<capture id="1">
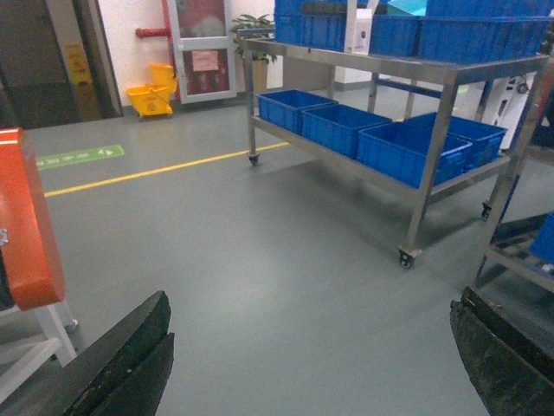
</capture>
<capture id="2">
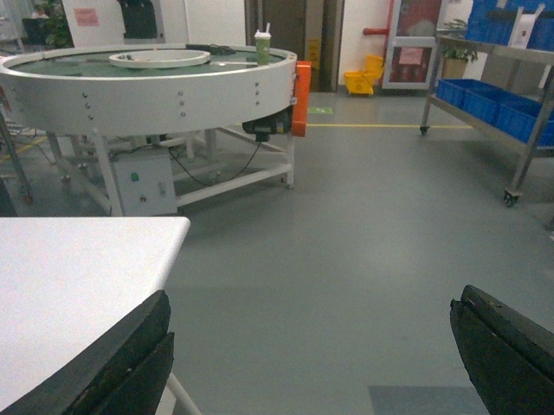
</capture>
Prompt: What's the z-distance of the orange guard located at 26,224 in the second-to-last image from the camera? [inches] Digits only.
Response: 32.5

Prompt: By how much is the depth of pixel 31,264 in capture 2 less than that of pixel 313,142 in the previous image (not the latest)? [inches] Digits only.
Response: 59.4

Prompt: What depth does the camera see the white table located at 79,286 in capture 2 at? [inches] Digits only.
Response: 18.6

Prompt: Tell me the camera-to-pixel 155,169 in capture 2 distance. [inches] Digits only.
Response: 65.4

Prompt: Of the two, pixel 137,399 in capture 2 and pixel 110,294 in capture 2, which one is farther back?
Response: pixel 110,294 in capture 2

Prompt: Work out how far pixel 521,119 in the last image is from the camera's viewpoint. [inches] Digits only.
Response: 85.3

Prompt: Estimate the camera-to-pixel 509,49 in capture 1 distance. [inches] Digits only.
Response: 56.9

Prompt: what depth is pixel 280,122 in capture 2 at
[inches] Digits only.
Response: 81.0

